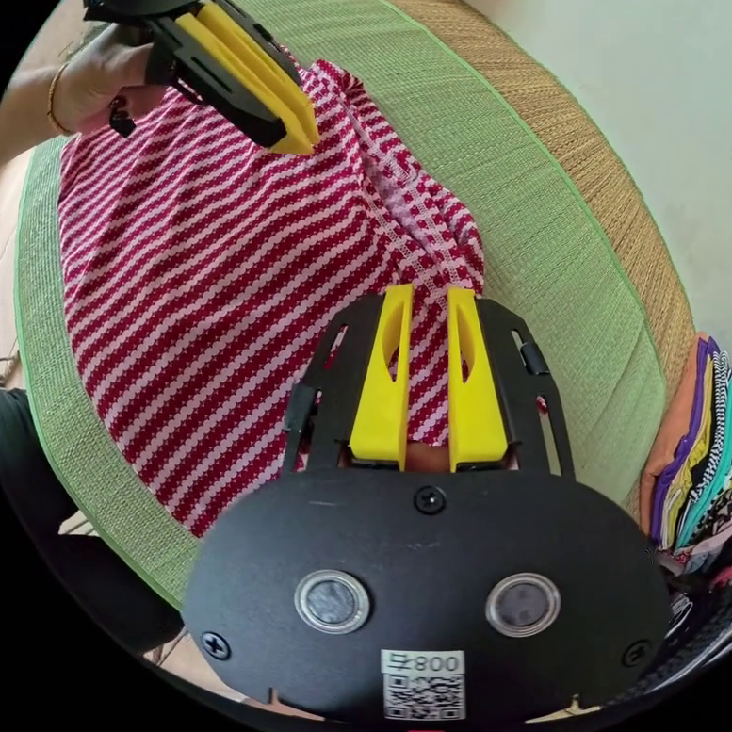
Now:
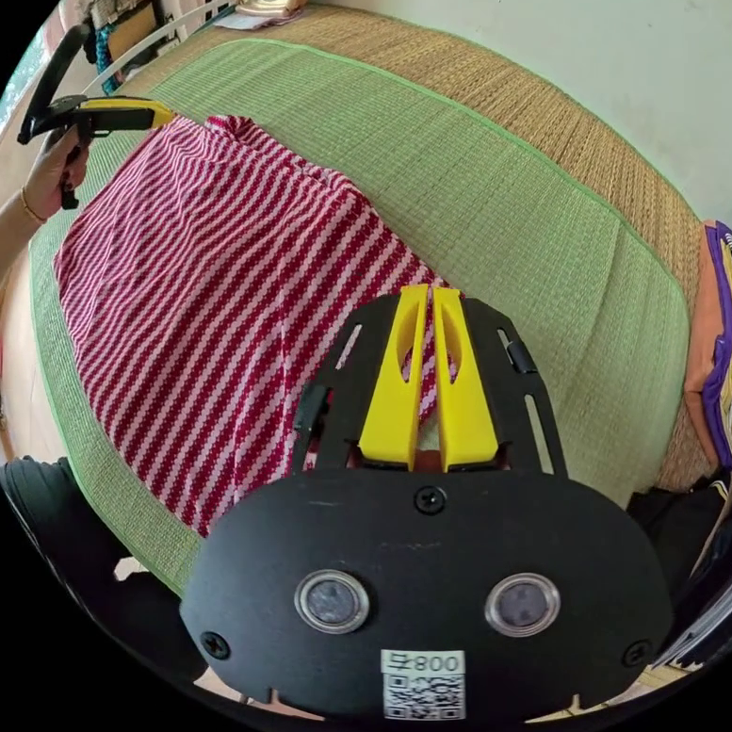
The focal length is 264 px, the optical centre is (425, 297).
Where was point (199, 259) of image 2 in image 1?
[274, 232]
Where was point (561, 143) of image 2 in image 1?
[621, 232]
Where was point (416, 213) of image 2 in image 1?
[508, 266]
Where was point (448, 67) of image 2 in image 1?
[552, 116]
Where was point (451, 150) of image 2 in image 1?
[545, 211]
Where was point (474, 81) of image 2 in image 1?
[570, 141]
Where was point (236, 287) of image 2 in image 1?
[320, 286]
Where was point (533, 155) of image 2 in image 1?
[601, 239]
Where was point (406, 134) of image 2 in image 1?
[512, 177]
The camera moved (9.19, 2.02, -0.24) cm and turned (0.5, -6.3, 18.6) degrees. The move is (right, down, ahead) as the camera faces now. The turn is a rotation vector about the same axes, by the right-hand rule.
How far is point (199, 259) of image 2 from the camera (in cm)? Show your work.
Same point in image 1: (274, 232)
Lens distortion: too large to triangulate
Depth by eye ≈ 16.3 cm
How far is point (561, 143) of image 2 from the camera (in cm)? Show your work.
Same point in image 1: (621, 232)
Lens distortion: too large to triangulate
Depth by eye ≈ 28.4 cm
